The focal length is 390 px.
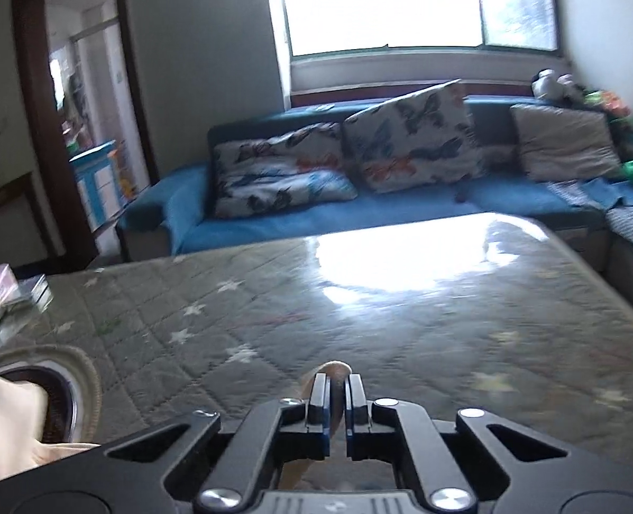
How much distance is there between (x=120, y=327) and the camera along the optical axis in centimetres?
38.3

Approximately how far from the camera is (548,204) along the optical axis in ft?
4.513

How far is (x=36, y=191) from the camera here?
2114mm

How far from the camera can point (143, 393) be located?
0.285 meters

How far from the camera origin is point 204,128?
199.0 cm

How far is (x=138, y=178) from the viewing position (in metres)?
4.139

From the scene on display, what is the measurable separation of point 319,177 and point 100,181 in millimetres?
2361

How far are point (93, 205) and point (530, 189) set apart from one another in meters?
3.112

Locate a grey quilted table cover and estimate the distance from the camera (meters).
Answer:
(388, 346), 0.298 meters

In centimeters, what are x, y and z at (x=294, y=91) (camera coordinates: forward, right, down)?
(242.8, -15.4, -109.3)

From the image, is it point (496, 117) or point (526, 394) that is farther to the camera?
point (496, 117)

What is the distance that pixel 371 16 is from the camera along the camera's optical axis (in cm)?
236.0

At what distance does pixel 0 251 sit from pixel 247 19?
219.4cm

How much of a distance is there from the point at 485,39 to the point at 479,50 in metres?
0.191

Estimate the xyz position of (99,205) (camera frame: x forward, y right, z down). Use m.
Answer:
(3.017, -1.877, -0.475)

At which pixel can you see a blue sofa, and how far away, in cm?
(287, 223), 148.5 cm

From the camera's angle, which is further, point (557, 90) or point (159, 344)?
point (557, 90)

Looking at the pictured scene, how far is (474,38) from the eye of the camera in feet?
7.782

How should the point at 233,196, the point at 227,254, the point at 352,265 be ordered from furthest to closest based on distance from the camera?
the point at 233,196
the point at 227,254
the point at 352,265
